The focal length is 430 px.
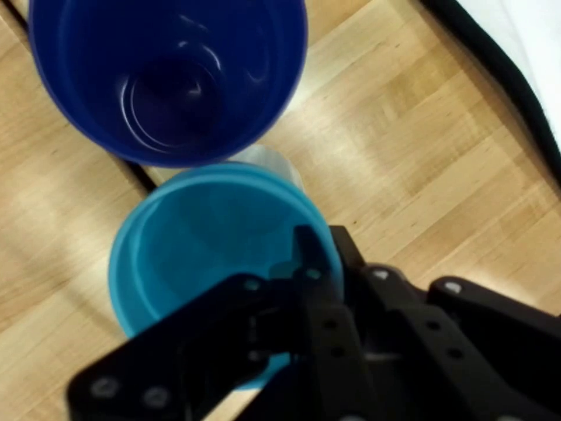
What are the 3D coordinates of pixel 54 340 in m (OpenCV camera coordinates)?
(-0.150, 0.086, 0.273)

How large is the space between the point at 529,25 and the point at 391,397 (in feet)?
1.105

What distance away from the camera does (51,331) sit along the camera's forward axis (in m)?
0.272

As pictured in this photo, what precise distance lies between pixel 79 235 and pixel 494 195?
30.3cm

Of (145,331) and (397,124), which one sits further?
(397,124)

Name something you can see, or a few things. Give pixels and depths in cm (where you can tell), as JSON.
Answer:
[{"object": "light blue cup", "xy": [206, 228]}, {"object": "upright dark blue cup", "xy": [170, 88], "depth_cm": 26.8}]

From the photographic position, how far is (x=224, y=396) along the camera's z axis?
10.9 cm

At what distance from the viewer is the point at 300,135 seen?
0.987 ft

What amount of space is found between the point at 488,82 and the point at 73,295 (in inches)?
13.08

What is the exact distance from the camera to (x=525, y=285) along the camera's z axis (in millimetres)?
354

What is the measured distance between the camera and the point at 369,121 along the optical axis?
31.1 centimetres

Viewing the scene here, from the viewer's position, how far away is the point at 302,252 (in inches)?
5.78

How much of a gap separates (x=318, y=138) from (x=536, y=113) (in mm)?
159

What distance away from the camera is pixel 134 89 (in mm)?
261

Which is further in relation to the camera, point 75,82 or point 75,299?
point 75,299

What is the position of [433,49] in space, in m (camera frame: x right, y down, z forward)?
(0.110, -0.116, 0.318)

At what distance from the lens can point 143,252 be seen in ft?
0.557

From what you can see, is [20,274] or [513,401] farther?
[20,274]
